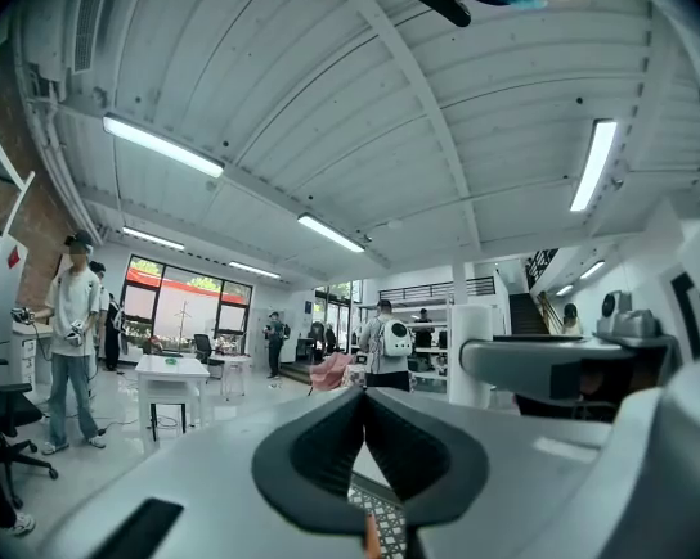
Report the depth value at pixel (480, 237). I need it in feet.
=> 9.8 ft.
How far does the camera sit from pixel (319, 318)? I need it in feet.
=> 17.3 ft.
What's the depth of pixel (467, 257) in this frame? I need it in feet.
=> 10.6 ft.
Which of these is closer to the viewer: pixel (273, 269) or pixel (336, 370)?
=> Pixel (336, 370).
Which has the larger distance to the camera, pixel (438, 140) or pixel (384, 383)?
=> Pixel (384, 383).
